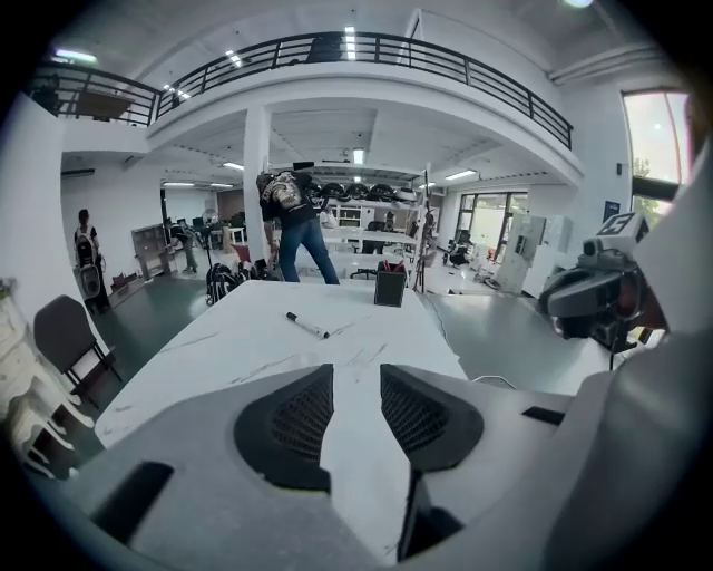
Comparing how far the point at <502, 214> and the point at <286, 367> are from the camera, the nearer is the point at <286, 367>.
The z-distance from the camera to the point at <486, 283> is 3.60m.
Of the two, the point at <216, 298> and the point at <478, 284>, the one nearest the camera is the point at <216, 298>.
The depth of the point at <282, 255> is 1.55m.
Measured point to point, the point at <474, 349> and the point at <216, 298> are 2.58m apart.
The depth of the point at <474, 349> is 1.33m.
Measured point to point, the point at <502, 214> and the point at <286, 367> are 6.02m apart.
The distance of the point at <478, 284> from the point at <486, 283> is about 0.35m.
